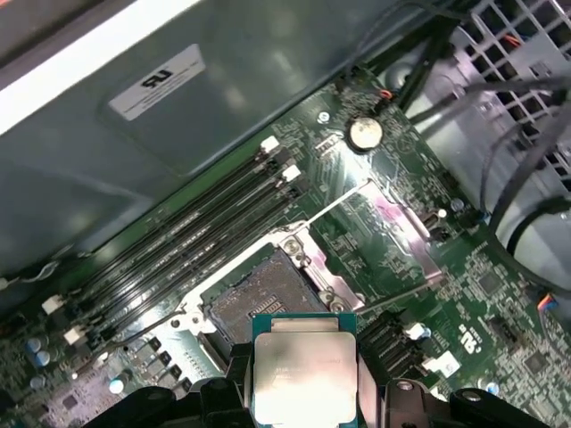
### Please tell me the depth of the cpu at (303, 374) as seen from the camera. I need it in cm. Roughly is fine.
About 15 centimetres

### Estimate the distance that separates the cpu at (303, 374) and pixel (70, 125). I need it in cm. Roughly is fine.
About 12 centimetres

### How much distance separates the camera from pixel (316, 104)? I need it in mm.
About 221 millimetres

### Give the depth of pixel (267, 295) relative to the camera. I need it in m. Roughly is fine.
About 0.21 metres

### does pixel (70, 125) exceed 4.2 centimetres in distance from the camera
Yes

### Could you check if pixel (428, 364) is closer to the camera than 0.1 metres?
No

